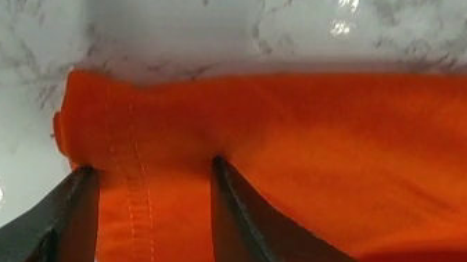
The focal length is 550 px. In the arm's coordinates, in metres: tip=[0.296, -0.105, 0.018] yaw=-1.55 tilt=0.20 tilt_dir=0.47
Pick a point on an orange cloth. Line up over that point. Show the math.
Orange cloth: at (437, 179)
Where the gripper would land: (151, 174)
Offset right in the picture ~ 0.074 m
Offset up in the picture ~ 0.004 m
Picture right, in the arm's axes = (cos(yaw), sin(yaw)) = (cos(-1.55), sin(-1.55)) = (0.021, -1.000)
Picture up, in the arm's axes = (-sin(yaw), cos(yaw)) = (1.000, 0.021)
Move = offset right * picture right + offset up * picture up = 0.074 * (0.021, -1.000) + 0.004 * (1.000, 0.021) = (0.006, -0.074) m
Goal = tip + move = (0.296, -0.105) + (0.006, -0.074) = (0.302, -0.179) m
Length of the move = sqrt(0.006**2 + (-0.074)**2) = 0.074 m
Lined up already (within 0.02 m)? 0.074 >= 0.02, so no
